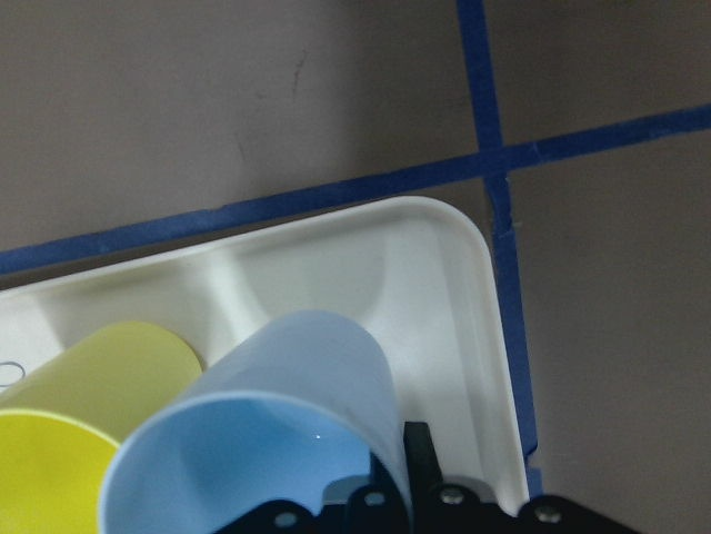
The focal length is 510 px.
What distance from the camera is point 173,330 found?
0.738 feet

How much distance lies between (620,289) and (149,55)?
0.216 metres

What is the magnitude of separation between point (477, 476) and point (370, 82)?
19.4 centimetres

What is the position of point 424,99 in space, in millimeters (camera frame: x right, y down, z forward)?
(25, -64, 198)

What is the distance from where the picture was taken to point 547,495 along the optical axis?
0.109m

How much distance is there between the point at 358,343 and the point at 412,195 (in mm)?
64

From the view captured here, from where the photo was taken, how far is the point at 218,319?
0.224 metres

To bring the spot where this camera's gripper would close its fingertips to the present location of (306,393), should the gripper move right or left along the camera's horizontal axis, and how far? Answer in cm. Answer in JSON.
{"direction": "left", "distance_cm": 2.5}

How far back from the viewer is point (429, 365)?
0.235m

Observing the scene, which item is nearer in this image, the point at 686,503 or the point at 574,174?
the point at 574,174

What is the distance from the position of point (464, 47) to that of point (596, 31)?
0.049 metres

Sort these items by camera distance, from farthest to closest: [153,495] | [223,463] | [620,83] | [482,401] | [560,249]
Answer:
1. [482,401]
2. [560,249]
3. [620,83]
4. [223,463]
5. [153,495]

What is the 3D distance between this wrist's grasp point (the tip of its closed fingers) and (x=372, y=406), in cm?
2.8

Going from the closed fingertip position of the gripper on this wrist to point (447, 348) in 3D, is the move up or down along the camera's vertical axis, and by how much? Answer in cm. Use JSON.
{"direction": "up", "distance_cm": 2.1}

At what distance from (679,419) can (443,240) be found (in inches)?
6.07

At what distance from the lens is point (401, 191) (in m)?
0.209

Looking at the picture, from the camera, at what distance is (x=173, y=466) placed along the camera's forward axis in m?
0.154

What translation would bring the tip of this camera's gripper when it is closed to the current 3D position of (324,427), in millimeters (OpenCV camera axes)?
(-26, 4, 39)

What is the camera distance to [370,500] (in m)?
0.112

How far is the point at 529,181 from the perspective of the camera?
21.0 centimetres

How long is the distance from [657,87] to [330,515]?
7.64 inches

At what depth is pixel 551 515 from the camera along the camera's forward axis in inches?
4.06

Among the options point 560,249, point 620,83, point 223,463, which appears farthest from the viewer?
point 560,249

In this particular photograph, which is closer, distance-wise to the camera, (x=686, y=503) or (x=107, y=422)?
(x=107, y=422)

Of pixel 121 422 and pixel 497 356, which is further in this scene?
pixel 497 356

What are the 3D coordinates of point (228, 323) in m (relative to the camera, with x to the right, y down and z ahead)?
(-0.058, 0.025, 0.225)

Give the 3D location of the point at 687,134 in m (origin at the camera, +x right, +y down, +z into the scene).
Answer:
(0.131, -0.053, 0.205)
